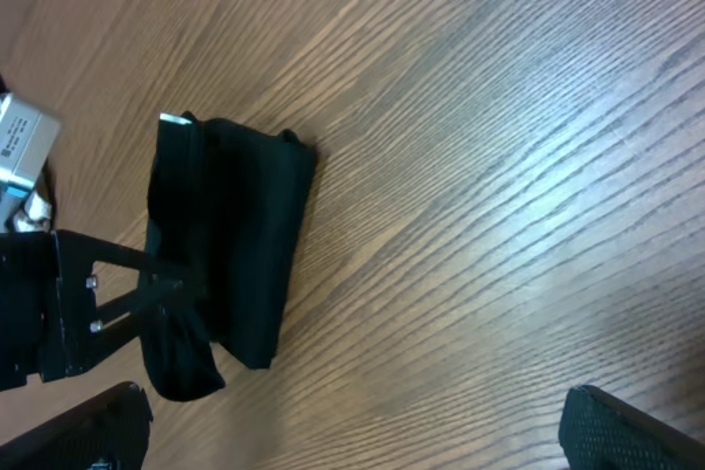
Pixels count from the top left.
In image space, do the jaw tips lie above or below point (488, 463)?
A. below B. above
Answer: B.
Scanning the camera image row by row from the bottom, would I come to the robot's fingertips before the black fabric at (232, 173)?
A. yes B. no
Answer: A.
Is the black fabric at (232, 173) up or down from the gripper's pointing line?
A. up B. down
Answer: B.
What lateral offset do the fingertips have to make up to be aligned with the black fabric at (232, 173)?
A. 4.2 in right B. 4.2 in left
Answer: B.
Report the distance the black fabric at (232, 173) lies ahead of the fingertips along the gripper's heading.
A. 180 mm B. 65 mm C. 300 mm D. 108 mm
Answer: C.
